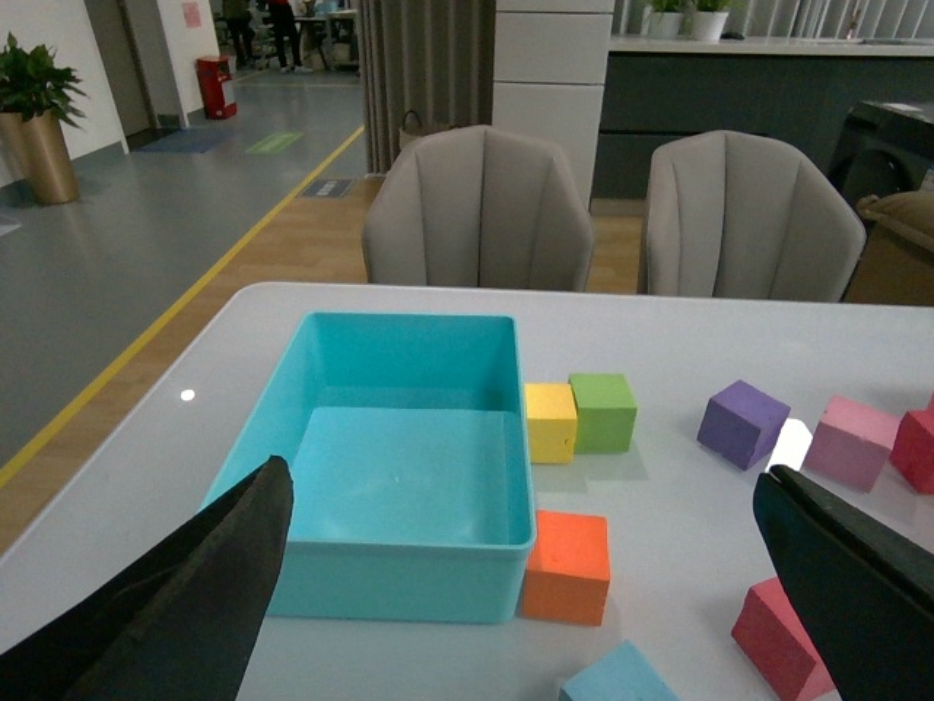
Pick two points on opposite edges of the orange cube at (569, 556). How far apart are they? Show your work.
True span ≈ 8.0 cm
Edge pixels: (561, 621), (575, 514)
Span in the image = √((575 - 561)² + (621 - 514)²) = 108 px
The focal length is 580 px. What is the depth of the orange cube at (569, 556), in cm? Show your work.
Depth = focal length × true span / span in the image = 580 × 8.0 / 108 = 43.0 cm
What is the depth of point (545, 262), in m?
1.09
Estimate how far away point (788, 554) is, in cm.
9.2
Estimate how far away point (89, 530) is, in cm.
51.5
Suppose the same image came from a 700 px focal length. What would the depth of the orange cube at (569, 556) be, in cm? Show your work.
Depth = focal length × true span / span in the image = 700 × 8.0 / 108 = 51.9 cm
